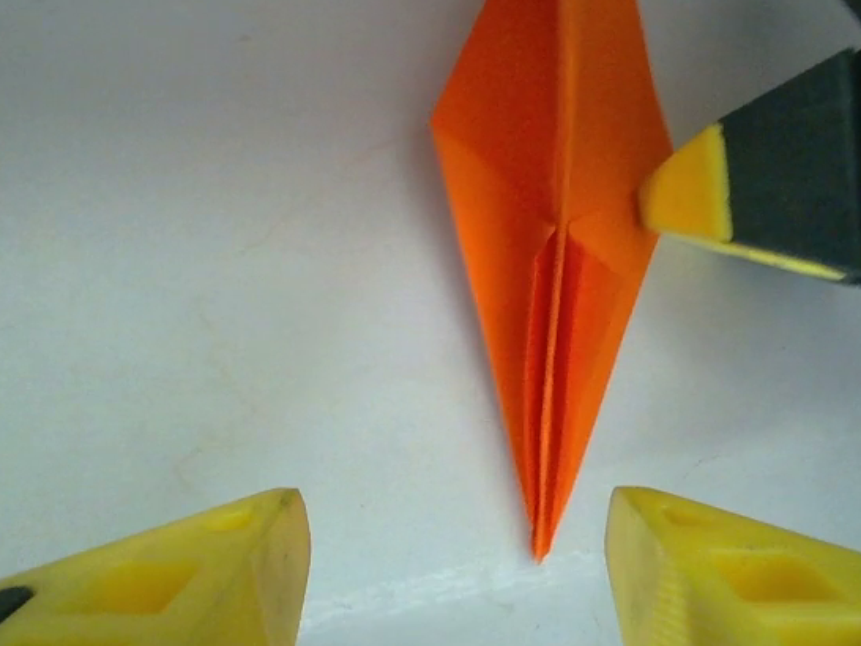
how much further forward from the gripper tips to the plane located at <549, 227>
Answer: 11.2 centimeters
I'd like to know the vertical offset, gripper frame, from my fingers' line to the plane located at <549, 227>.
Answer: 0.6 centimeters up
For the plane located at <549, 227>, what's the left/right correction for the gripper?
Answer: 2.9 centimeters to the right
